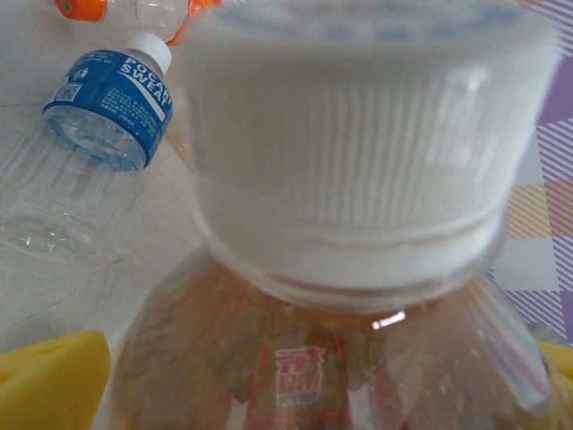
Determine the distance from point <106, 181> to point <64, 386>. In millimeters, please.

They're about 196 millimeters apart.

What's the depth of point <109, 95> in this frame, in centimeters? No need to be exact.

Estimated at 19 centimeters.

